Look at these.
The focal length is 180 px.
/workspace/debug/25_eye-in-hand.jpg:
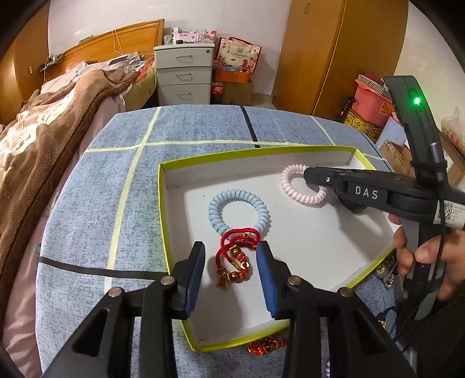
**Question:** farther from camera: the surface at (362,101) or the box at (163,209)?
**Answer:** the surface at (362,101)

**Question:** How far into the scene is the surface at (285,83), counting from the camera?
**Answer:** 119.0 cm

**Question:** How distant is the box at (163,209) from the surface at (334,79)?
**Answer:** 110.2 cm

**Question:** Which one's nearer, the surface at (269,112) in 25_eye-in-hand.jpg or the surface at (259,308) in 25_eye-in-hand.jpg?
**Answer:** the surface at (259,308) in 25_eye-in-hand.jpg

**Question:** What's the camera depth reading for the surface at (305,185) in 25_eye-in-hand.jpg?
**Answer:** 19.3 cm

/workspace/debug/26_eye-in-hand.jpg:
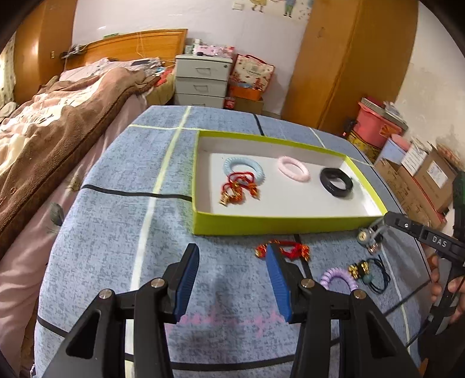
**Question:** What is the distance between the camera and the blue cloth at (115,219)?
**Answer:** 15.3 cm

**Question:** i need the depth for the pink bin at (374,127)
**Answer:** 80.5 cm

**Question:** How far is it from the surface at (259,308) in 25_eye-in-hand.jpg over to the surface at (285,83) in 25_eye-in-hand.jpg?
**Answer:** 155.7 cm

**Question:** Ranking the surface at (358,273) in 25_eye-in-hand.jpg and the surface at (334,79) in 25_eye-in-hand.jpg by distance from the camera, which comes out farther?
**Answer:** the surface at (334,79) in 25_eye-in-hand.jpg

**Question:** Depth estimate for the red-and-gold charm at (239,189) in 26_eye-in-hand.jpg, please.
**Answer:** 21.1 cm

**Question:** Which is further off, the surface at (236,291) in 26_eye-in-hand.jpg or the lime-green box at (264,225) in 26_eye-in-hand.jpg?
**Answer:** the lime-green box at (264,225) in 26_eye-in-hand.jpg

